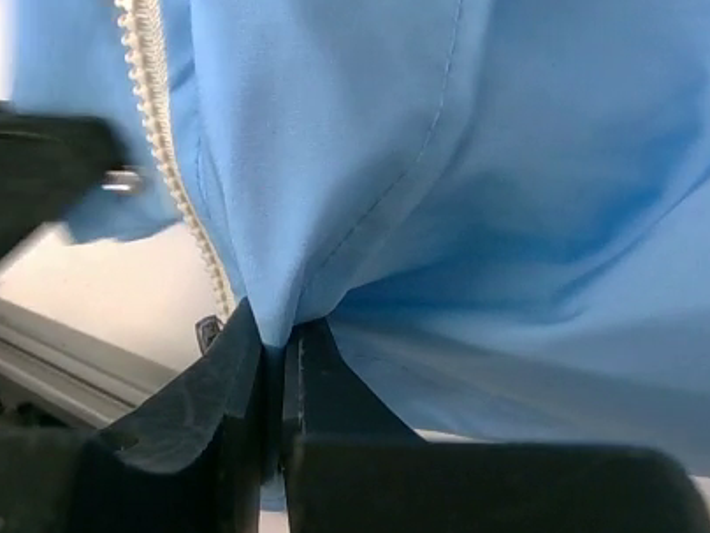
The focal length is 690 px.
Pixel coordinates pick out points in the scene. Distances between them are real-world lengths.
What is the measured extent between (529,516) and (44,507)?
2.2cm

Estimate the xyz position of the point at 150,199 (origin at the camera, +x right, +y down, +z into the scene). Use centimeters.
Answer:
(-5.7, -1.9, 18.6)

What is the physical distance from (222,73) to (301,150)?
0.080ft

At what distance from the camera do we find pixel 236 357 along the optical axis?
0.348 feet

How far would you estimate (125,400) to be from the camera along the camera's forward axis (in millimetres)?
397

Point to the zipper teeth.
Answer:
(150, 21)

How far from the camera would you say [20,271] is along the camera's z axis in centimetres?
47.1

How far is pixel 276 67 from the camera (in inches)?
4.97

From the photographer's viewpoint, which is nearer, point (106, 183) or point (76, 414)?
point (106, 183)

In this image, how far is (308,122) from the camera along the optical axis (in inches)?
4.84

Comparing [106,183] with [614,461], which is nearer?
[614,461]

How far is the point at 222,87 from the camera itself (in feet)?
0.425

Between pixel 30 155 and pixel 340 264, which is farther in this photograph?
pixel 30 155

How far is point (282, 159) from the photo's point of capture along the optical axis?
0.403 feet

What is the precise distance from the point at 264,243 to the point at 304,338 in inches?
0.75

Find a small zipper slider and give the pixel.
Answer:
[206, 333]

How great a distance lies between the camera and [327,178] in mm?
118

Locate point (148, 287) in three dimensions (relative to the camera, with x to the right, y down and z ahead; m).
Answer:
(-0.115, 0.012, 0.379)

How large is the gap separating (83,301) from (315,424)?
0.377 m
